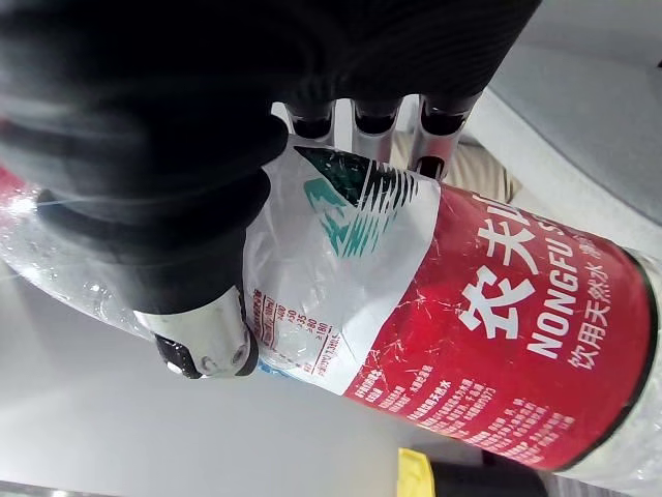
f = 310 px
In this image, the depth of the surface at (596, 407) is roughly 3.1 inches.
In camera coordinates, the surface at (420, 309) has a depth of 3.2 inches.
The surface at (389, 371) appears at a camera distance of 3.3 inches.
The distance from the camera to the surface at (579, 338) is 3.1 inches.
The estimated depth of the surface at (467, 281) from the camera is 3.2 inches.
